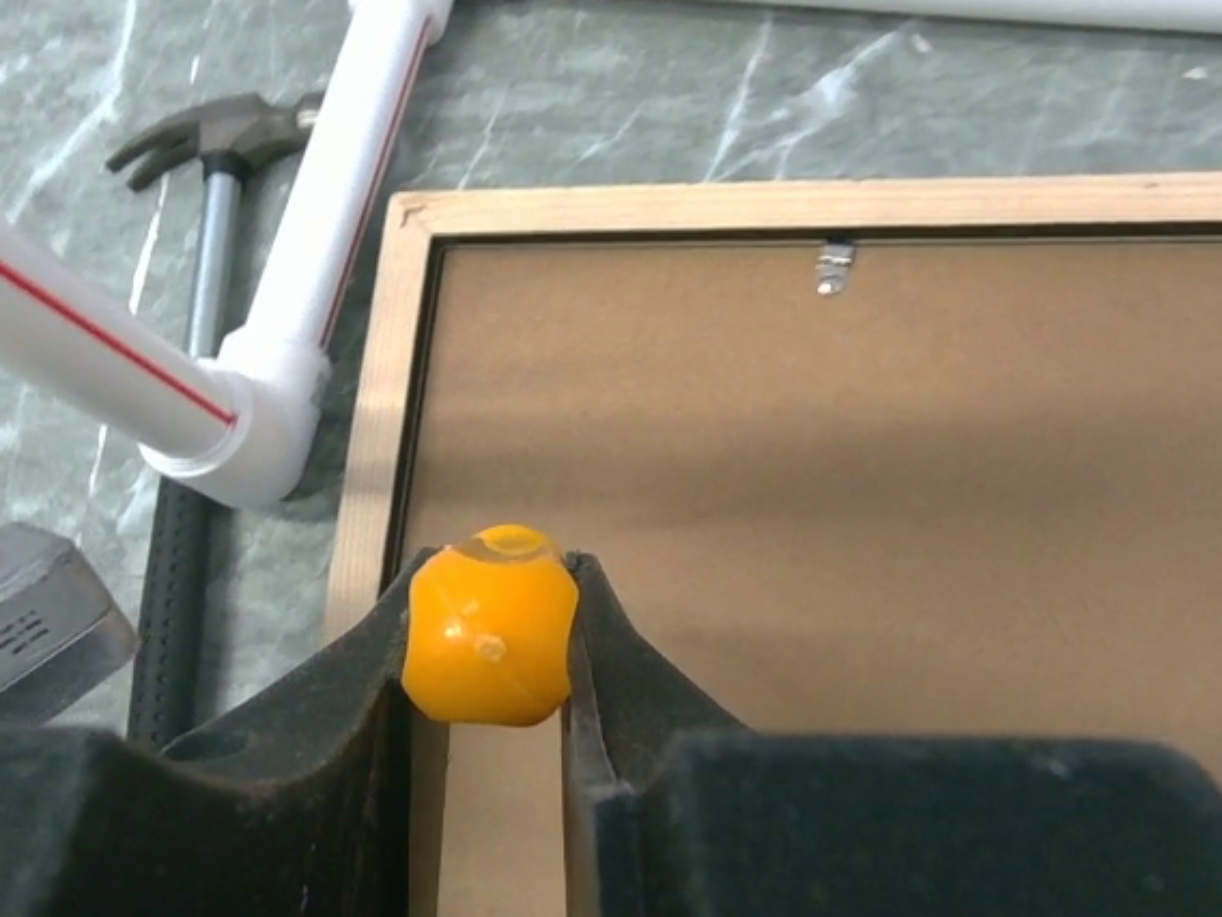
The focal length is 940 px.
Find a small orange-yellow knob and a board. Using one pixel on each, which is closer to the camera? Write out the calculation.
Small orange-yellow knob: at (493, 595), depth ≈ 9.8 cm
Board: at (1014, 491), depth ≈ 23.5 cm
Depths: 9.8 < 23.5
Closer to the camera: small orange-yellow knob
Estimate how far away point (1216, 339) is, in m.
0.24
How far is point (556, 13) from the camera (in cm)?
32.3
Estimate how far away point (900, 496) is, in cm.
24.0
